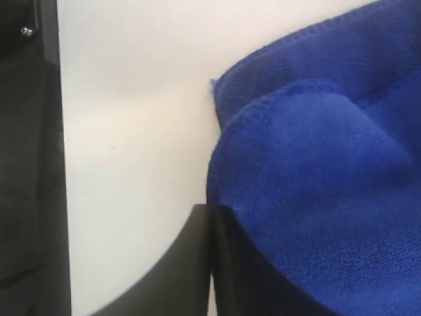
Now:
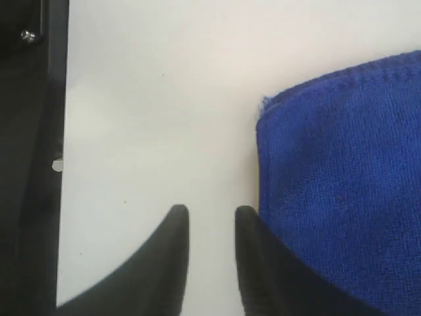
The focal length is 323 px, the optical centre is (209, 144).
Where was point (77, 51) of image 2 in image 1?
[67, 39]
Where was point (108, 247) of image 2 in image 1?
[103, 187]
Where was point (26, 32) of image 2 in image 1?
[25, 28]
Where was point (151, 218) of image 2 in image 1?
[133, 159]
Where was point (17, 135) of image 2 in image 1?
[26, 115]
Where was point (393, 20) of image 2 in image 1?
out of view
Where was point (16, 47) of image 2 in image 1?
[18, 41]
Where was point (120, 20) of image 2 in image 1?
[98, 10]
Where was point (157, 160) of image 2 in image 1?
[134, 115]
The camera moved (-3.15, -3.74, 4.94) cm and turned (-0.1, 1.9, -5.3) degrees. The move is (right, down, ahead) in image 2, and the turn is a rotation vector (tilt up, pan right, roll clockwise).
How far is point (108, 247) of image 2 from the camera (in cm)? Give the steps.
Same point in image 1: (103, 187)
Lens distortion: small
Without the rotation = (103, 187) rotated by (0.1, -1.9, 5.3) degrees = (87, 176)
Shift in y = 176 - 247 = -71 px
Pixels from centre = 176 - 144 = 32 px
Depth = (focal length · move down - pixels from centre · move ahead) / shift = (323 · (-3.74) - 32 · 4.94) / (-71) = (-1208.02 - 158.08) / (-71) = -1366.1 / (-71) = 19.2 cm
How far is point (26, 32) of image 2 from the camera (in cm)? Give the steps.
Same point in image 1: (25, 28)
Lens distortion: small
Without the rotation = (25, 28) rotated by (0.1, -1.9, 5.3) degrees = (22, 8)
Shift in y = 8 - 32 = -24 px
Pixels from centre = 8 - 144 = -136 px
Depth = (focal length · move down - pixels from centre · move ahead) / shift = (323 · (-3.74) - (-136) · 4.94) / (-24) = (-1208.02 - (-671.84)) / (-24) = -536.18 / (-24) = 22.3 cm
